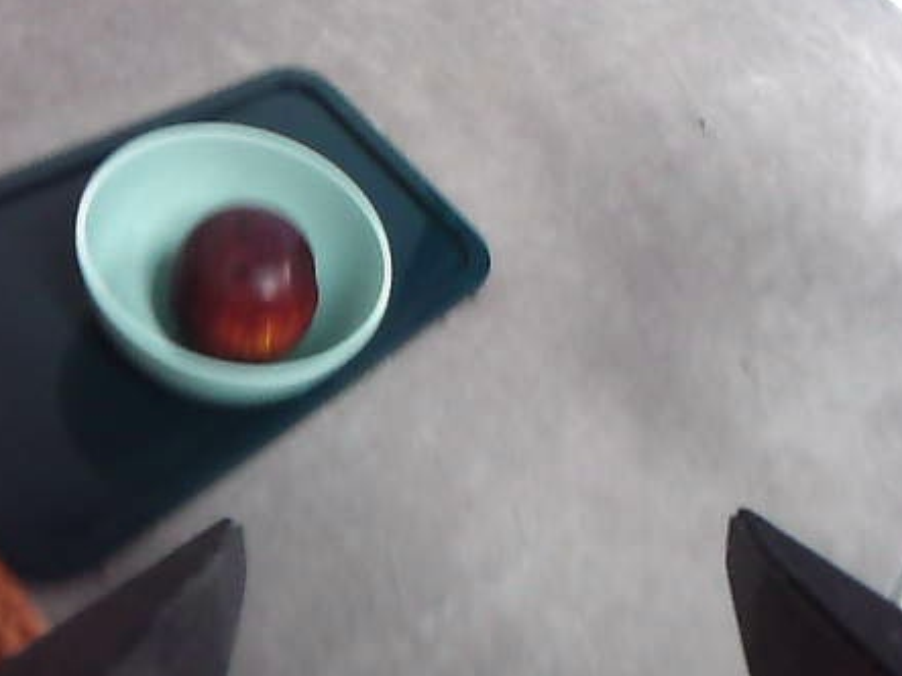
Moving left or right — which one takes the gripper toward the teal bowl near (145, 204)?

Left

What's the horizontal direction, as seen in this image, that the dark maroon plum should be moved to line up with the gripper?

Right

